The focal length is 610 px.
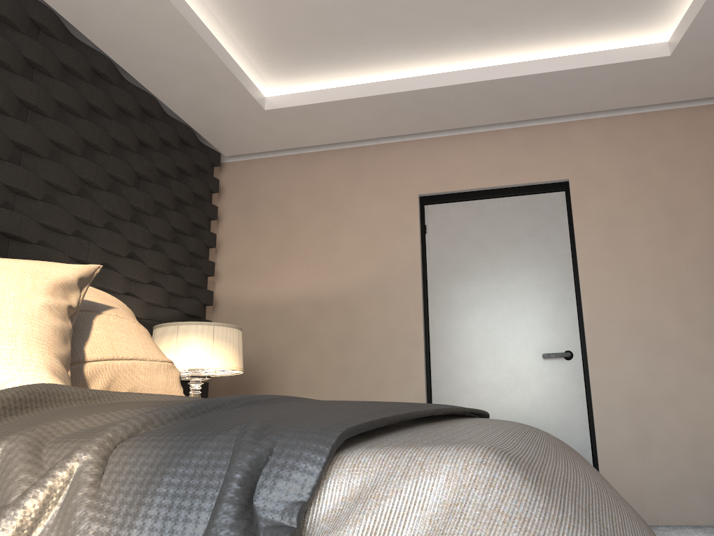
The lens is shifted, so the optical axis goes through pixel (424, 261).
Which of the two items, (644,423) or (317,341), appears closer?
(644,423)

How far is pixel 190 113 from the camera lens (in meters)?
3.81

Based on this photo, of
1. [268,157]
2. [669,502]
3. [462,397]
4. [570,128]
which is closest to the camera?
[669,502]

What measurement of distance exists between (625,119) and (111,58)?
306 centimetres

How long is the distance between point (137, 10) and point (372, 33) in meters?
1.18

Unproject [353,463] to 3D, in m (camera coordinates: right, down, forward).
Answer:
(-0.06, 0.17, 0.52)

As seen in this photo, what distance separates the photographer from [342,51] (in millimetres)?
3541

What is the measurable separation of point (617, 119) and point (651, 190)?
0.53m

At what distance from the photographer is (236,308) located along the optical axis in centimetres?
421

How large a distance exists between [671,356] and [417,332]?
153 cm

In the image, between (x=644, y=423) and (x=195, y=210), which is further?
(x=195, y=210)

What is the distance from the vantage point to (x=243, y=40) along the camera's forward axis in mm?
3413

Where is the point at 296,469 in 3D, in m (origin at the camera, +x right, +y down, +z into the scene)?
(-0.11, 0.17, 0.50)

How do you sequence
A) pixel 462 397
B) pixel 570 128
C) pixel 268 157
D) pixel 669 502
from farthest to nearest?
pixel 268 157 > pixel 570 128 > pixel 462 397 > pixel 669 502

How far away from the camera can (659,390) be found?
140 inches

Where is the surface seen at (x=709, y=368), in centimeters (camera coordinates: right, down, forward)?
(165, 61, 355)

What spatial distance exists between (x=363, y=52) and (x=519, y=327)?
191cm

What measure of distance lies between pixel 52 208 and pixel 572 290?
2850mm

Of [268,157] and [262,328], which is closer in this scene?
[262,328]

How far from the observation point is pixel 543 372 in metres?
3.77

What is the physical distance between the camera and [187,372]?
10.2ft

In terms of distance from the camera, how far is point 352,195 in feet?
13.9

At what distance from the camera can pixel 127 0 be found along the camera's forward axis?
9.18ft
